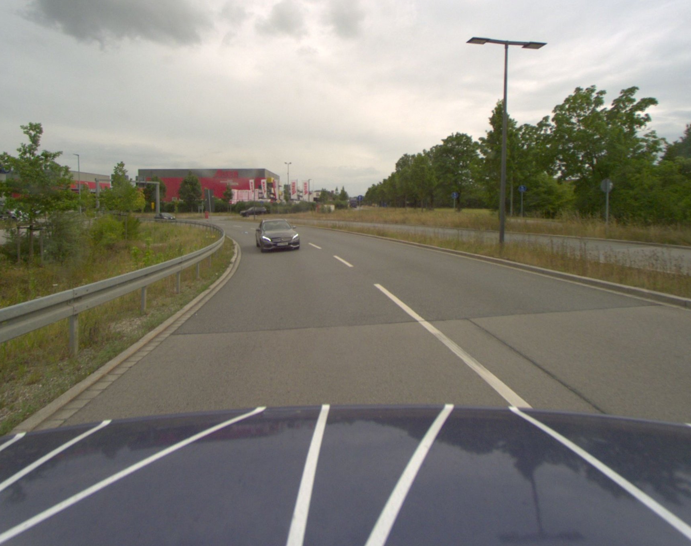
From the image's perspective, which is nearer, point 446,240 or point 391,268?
point 391,268

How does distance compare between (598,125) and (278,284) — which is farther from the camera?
(598,125)

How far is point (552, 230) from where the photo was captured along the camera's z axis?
18724 millimetres

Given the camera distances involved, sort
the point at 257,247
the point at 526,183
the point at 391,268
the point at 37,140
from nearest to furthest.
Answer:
the point at 391,268 < the point at 37,140 < the point at 257,247 < the point at 526,183

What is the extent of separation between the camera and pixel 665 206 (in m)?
18.3

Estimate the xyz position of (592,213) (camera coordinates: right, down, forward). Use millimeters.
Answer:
(15182, -3779, 23082)

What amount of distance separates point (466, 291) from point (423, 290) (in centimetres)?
86

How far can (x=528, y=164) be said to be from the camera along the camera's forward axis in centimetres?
3446

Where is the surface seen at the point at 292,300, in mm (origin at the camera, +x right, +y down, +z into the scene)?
(-1140, 535, 7827)

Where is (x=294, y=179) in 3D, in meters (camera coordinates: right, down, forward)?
(-10.69, -19.80, 74.22)

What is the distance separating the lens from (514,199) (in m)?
39.6

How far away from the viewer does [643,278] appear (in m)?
8.38

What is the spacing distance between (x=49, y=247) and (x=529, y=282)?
18.4 m

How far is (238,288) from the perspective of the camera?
9269 millimetres

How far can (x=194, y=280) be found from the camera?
10.2 meters

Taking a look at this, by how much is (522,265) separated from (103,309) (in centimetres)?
927

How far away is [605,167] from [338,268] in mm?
18888

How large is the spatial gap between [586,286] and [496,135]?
1752cm

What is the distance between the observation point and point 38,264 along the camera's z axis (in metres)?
14.5

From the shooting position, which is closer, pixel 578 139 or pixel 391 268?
pixel 391 268

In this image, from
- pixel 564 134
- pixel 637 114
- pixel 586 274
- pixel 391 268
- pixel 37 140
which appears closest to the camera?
pixel 586 274

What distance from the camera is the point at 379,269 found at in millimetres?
10801

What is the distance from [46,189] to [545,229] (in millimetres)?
23622
